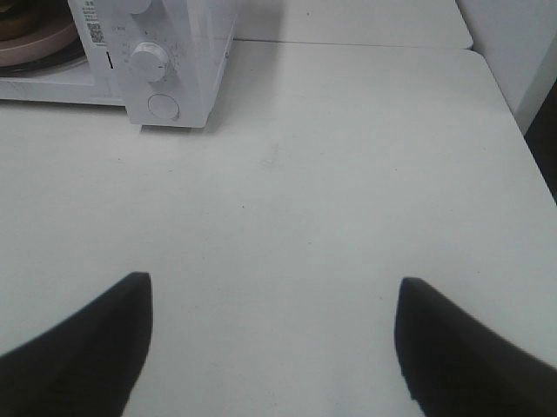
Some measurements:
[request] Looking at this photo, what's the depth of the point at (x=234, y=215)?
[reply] 45.8 centimeters.
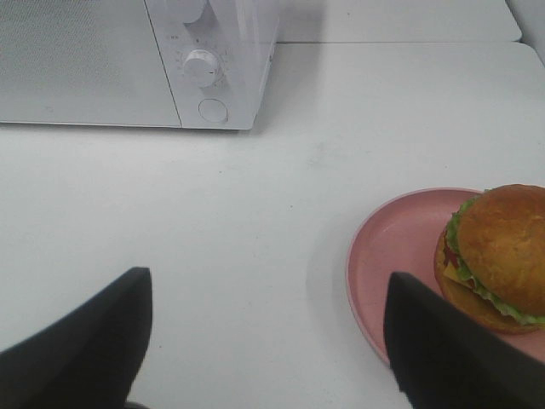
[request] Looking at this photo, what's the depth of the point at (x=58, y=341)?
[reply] 7.4 centimeters.
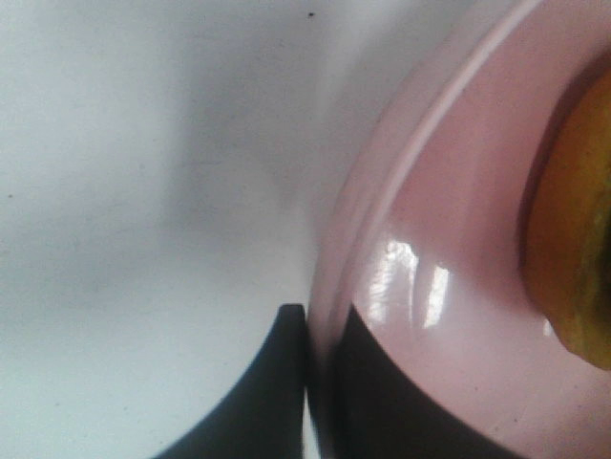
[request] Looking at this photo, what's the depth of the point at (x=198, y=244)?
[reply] 15.0 centimeters.
